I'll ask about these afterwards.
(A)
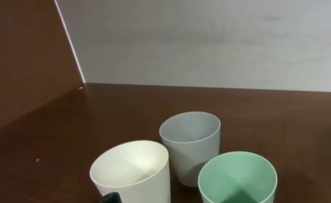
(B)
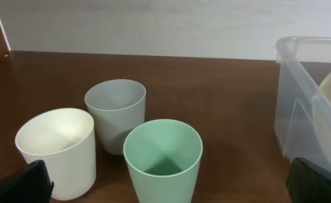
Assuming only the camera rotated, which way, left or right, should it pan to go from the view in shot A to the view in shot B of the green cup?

right

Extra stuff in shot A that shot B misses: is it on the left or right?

left

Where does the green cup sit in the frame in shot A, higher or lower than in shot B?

lower

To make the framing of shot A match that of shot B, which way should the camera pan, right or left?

right

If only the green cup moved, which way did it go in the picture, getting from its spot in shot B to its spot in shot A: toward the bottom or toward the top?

toward the bottom

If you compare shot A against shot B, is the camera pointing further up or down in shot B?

down

